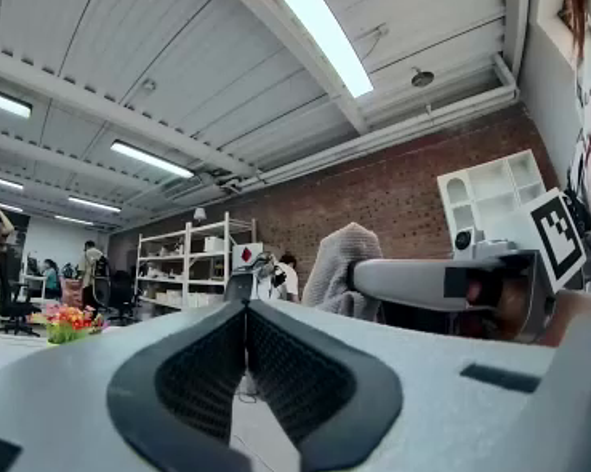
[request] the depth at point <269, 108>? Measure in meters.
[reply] It's about 2.571 m away.
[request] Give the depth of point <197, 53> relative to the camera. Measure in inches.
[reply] About 64.4 in from the camera.
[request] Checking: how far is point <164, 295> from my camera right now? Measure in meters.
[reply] It's about 4.248 m away.
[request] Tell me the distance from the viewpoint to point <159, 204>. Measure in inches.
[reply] Roughly 210.0 in from the viewpoint.
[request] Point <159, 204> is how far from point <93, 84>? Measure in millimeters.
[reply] ~3991 mm
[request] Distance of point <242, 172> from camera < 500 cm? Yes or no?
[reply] Yes.
